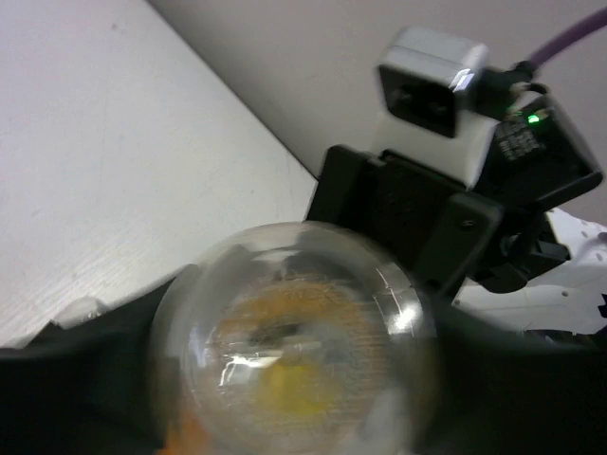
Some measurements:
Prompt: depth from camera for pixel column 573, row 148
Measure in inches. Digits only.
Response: 7.9

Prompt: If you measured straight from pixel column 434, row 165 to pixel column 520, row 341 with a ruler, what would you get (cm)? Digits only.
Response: 12.8

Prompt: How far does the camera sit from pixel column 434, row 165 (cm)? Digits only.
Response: 18.6

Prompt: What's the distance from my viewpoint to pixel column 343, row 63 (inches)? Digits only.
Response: 24.7

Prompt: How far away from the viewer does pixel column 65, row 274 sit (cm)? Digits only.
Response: 37.6

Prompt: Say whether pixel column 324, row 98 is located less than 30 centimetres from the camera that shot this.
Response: No

